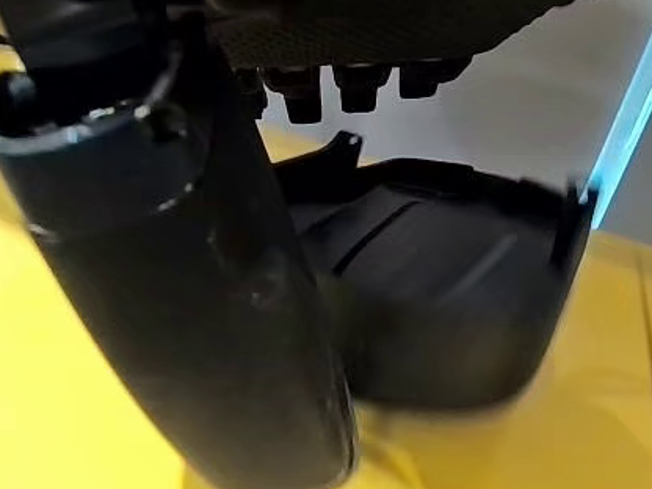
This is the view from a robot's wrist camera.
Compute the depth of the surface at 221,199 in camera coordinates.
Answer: Around 5.6 centimeters.
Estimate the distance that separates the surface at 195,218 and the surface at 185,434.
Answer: Around 4.1 centimeters.
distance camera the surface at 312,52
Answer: Around 6.2 centimeters.
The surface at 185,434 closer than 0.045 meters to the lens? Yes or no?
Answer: No.
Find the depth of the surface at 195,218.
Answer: Around 5.4 centimeters.
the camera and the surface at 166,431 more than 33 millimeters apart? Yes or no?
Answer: Yes.
